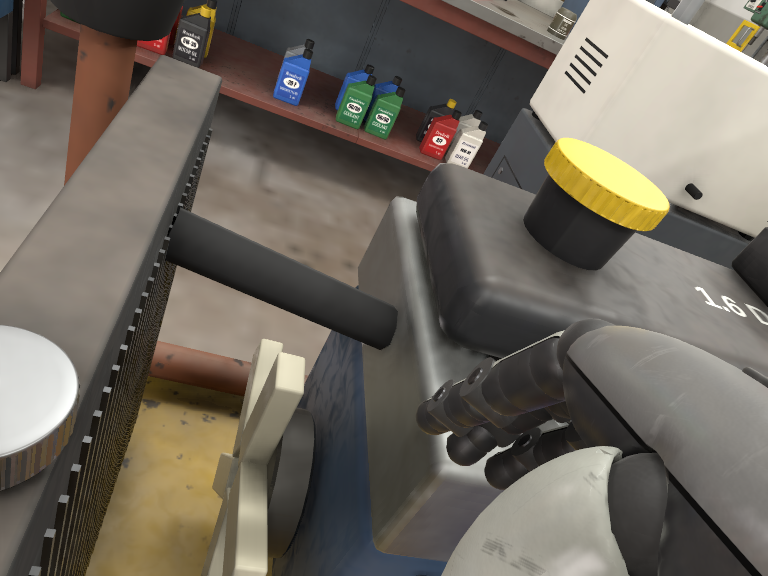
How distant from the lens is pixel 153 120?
14.64 inches

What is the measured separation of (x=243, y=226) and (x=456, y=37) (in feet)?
4.663

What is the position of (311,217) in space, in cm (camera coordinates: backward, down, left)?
(-213.9, -26.3, 27.1)

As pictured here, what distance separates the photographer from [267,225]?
1982 millimetres

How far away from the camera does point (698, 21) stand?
5049 mm

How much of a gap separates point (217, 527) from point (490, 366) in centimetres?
47.8

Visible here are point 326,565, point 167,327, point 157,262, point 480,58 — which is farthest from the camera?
point 480,58

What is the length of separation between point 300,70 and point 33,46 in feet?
2.935

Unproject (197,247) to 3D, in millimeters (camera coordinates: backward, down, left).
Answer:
(-366, -26, 119)

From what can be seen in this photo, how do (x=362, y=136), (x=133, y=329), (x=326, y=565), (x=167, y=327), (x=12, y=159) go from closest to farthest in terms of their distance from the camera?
1. (x=133, y=329)
2. (x=326, y=565)
3. (x=167, y=327)
4. (x=12, y=159)
5. (x=362, y=136)

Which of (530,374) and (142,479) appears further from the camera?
(142,479)

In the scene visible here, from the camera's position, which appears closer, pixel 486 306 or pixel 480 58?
pixel 486 306

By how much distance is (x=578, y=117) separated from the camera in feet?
2.433

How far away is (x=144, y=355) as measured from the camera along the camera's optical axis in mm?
467

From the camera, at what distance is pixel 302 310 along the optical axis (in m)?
0.403

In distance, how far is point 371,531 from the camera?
1.246ft

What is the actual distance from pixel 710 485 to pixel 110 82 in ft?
1.948

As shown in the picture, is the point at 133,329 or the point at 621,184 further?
the point at 621,184

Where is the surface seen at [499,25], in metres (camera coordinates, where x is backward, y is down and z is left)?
(-1.966, -0.902, -0.397)

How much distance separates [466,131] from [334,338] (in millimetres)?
1921

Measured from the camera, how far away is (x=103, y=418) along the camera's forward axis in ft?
0.882

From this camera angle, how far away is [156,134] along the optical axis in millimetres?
361

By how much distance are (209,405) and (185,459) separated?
9.4 cm
